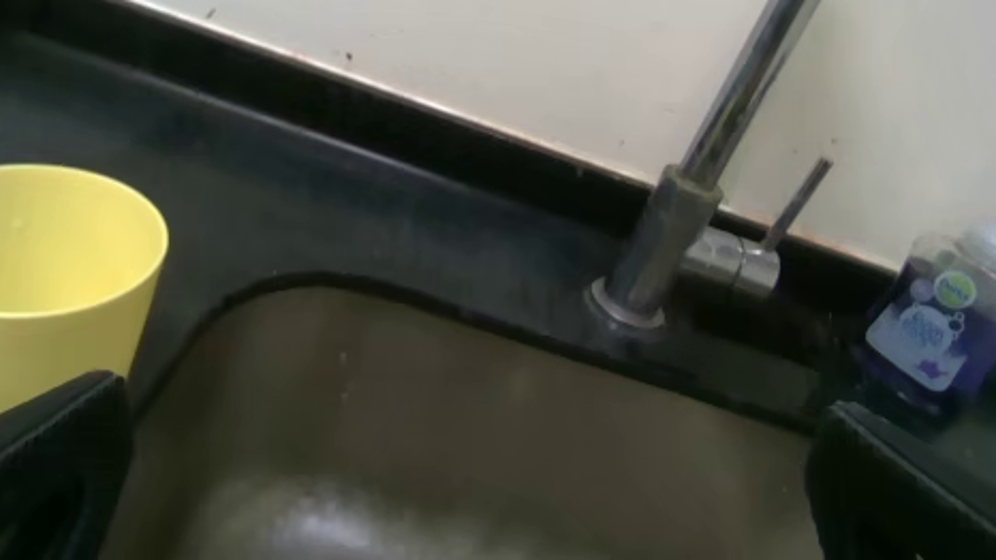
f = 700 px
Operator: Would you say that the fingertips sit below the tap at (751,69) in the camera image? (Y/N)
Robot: Y.
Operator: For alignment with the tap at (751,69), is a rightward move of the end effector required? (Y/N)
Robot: Y
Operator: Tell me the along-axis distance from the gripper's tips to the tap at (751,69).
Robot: Ignoring sideways offset, the tap at (751,69) is ahead of the fingertips along the tool axis by 0.28 m.
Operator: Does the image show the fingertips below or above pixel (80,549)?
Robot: In the image, the fingertips are above pixel (80,549).
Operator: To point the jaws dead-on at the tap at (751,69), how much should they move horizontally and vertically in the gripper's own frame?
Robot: The in-plane displacement from the gripper axis to the tap at (751,69) amounts to 0.14 m to the right and 0.05 m down.
